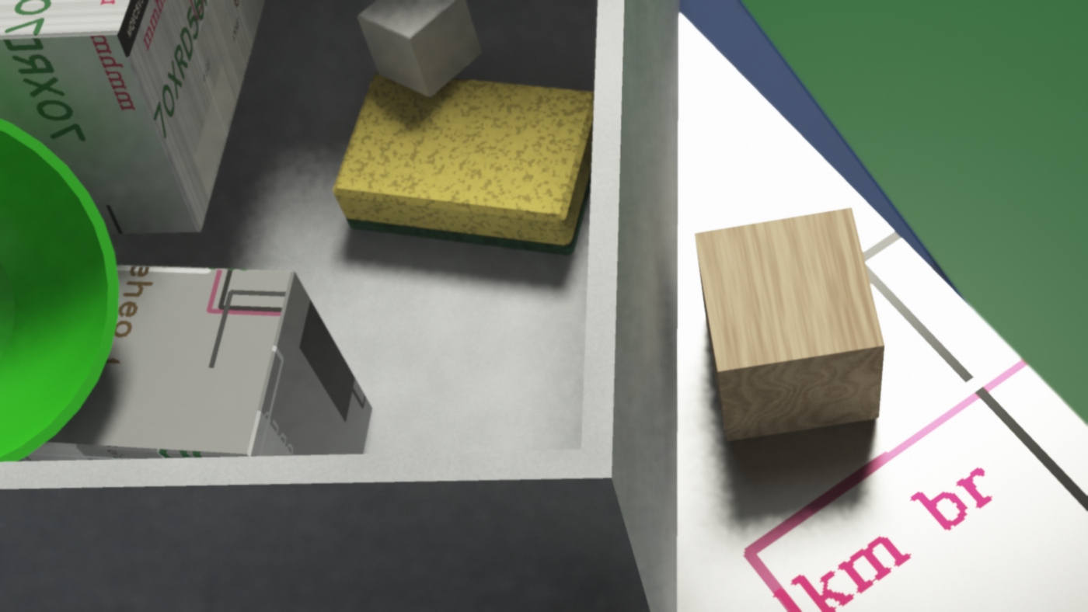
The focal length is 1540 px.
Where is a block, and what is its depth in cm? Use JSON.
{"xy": [420, 41], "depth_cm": 53.6}
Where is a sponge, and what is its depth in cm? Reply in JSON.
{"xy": [471, 164], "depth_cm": 54.0}
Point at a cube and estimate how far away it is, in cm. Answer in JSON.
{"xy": [791, 324], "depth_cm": 46.5}
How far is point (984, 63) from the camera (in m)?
1.58
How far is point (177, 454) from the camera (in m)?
0.42
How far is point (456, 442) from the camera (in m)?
0.52
